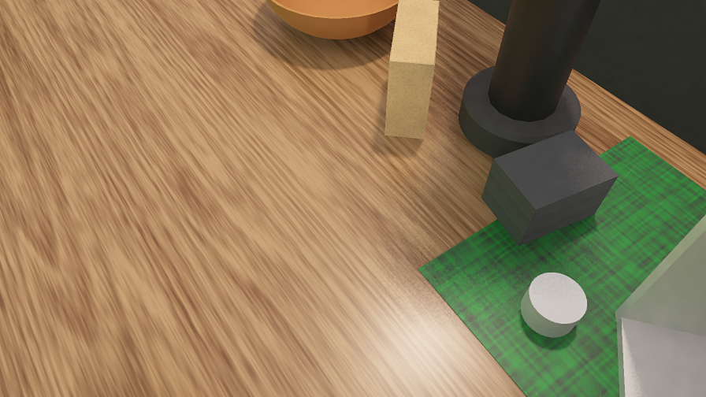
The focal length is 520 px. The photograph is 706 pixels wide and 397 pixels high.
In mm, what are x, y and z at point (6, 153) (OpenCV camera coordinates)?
(-330, -43, 490)

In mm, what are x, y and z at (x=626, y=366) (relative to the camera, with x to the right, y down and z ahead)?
(188, 116, 354)

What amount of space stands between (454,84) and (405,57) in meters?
0.13

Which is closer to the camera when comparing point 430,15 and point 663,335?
point 663,335

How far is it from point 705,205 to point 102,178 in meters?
0.54

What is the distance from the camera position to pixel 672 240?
16.78 inches

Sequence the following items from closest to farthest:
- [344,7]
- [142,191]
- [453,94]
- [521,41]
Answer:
[521,41]
[142,191]
[453,94]
[344,7]

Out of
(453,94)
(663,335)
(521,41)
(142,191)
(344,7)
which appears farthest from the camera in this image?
(344,7)

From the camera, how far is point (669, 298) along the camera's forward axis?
0.34 m

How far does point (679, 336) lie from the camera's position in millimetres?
367

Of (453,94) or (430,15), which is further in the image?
(453,94)

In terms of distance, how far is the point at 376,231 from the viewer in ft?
1.43

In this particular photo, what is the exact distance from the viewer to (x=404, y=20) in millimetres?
464

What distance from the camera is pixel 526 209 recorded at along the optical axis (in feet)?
1.29

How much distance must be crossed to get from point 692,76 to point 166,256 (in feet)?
2.62

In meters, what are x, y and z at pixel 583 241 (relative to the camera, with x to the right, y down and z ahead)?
(0.191, 0.036, 0.426)

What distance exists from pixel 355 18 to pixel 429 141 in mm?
150

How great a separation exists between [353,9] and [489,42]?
0.17 meters

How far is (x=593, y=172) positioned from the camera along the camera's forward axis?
404mm

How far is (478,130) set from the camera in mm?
471

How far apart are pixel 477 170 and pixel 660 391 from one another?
0.22 meters

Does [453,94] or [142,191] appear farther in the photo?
[453,94]

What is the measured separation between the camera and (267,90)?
54.2 cm
